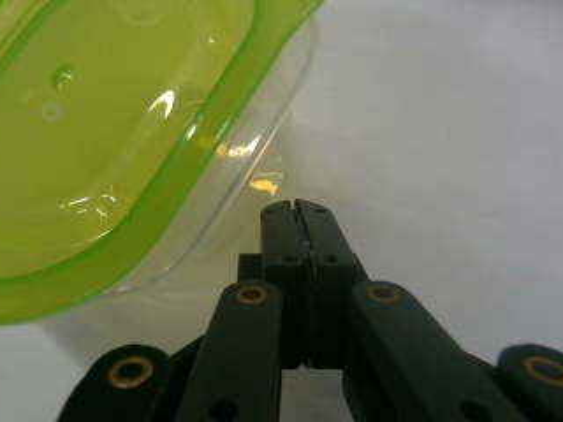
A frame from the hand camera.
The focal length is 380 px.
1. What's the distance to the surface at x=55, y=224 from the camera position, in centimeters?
15.5
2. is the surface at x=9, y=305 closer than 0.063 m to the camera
no
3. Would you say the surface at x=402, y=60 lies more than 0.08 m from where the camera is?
yes
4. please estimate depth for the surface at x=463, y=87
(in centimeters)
12.4
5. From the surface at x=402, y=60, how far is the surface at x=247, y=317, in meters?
0.108
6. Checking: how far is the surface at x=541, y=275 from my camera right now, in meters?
0.103
